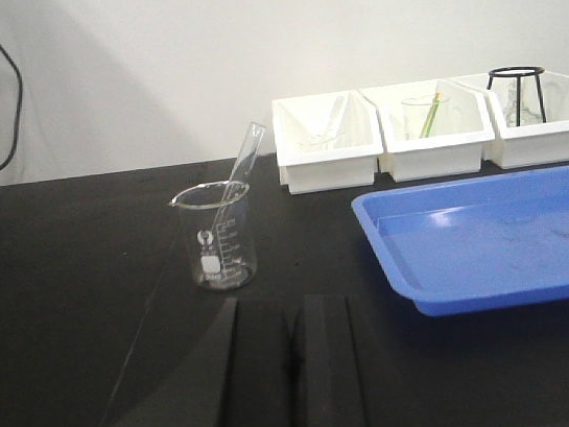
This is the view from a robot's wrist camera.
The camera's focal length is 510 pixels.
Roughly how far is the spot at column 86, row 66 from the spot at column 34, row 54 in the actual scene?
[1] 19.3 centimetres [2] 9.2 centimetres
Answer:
[2]
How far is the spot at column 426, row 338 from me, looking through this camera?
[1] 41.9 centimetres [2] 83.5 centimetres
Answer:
[1]
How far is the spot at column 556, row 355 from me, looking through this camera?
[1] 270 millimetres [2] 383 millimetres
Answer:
[2]
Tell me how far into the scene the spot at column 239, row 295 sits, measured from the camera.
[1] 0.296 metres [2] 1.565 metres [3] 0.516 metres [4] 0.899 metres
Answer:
[3]
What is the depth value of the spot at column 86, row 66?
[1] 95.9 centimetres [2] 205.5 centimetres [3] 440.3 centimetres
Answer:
[1]
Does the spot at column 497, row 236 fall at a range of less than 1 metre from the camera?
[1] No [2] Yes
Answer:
[2]
